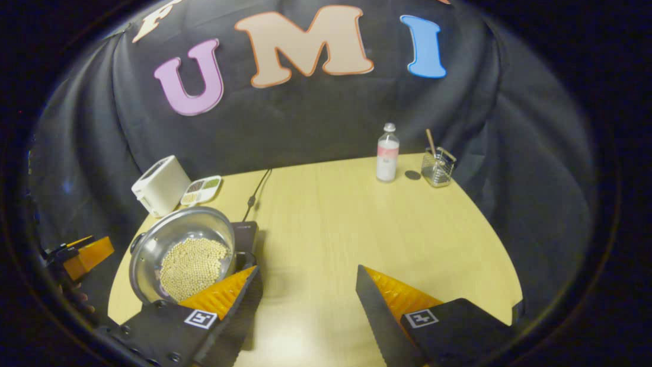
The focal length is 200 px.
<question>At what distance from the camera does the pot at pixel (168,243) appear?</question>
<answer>0.311 m.</answer>
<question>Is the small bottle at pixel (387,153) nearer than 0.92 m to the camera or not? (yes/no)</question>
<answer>Yes.</answer>
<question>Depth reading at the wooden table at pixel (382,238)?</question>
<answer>0.400 m.</answer>
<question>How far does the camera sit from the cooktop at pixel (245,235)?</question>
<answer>0.367 m.</answer>
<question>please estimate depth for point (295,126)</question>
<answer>0.592 m.</answer>
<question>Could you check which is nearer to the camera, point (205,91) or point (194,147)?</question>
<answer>Point (205,91).</answer>
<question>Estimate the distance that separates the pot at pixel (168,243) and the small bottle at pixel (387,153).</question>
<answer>0.628 m.</answer>
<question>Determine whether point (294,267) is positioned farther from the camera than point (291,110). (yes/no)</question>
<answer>No.</answer>
